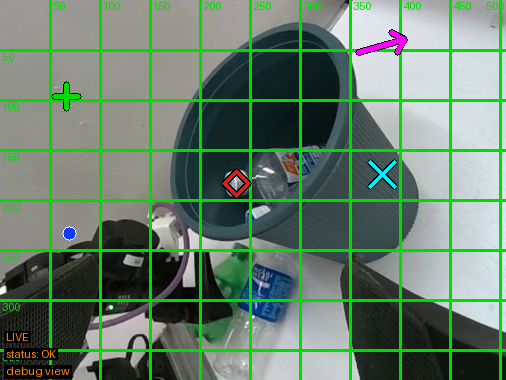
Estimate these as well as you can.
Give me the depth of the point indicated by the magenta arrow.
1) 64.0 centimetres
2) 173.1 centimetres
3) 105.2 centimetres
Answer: 1
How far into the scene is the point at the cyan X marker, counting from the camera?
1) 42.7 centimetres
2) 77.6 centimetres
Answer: 1
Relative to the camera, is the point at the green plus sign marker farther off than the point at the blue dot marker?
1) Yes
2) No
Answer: 2
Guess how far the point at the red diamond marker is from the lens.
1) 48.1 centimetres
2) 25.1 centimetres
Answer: 1
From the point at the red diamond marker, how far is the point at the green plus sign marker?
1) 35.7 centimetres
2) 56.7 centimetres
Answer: 1
